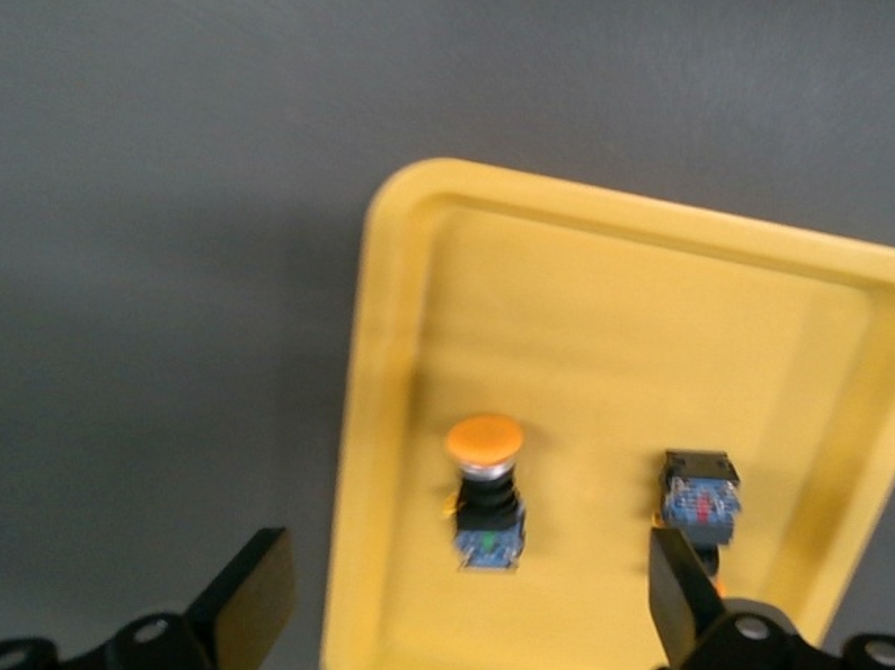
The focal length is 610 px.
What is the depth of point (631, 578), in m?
0.353
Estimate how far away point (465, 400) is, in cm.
32.8
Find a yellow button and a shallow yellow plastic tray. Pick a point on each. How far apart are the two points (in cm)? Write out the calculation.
Yellow button: pixel (482, 441), depth ≈ 30.7 cm
Shallow yellow plastic tray: pixel (636, 325), depth ≈ 30.5 cm
Difference across the image ≈ 9.7 cm
Depth difference = 30.7 − 30.5 = 0.2 cm
Distance = √(difference across the image² + depth difference²) = √(9.7² + 0.2²) = 9.7 cm
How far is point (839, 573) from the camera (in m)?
0.307
